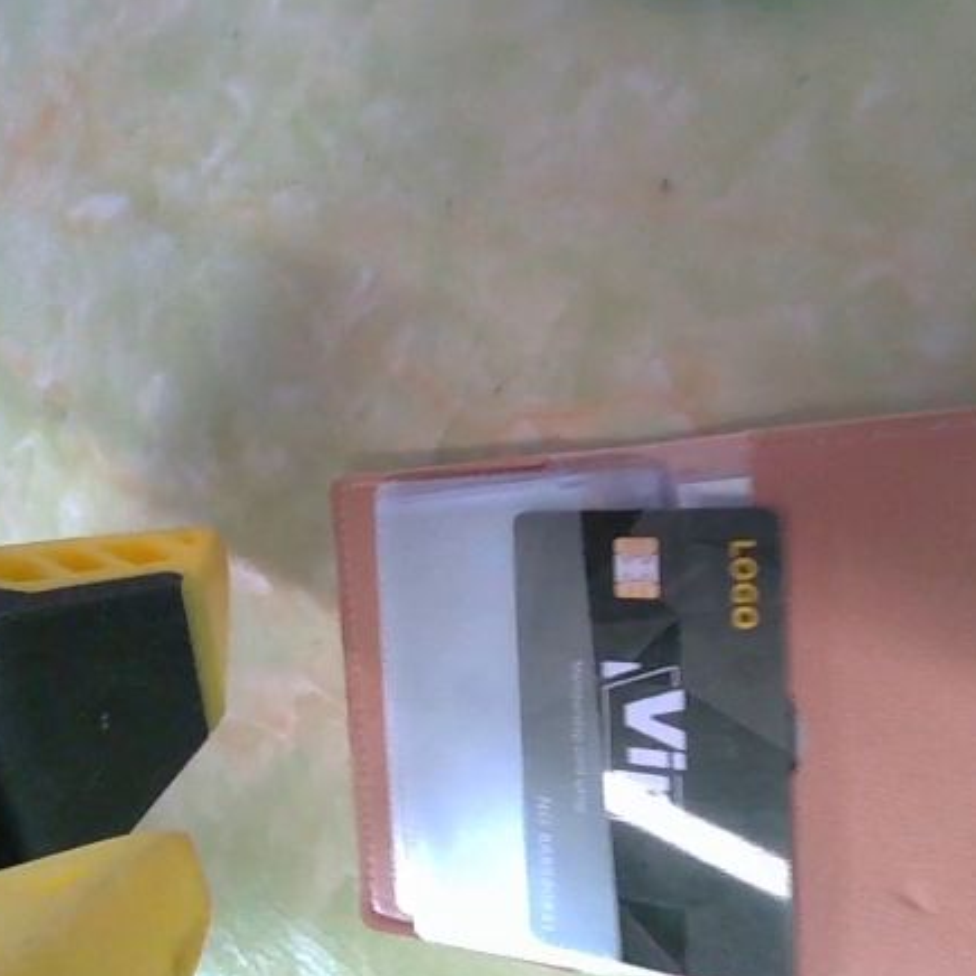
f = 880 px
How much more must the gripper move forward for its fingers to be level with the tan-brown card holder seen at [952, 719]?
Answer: around 48 millimetres
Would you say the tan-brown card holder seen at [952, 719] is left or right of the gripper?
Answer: right
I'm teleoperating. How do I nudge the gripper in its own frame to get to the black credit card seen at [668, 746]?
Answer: right by 7 millimetres / down by 34 millimetres / forward by 60 millimetres
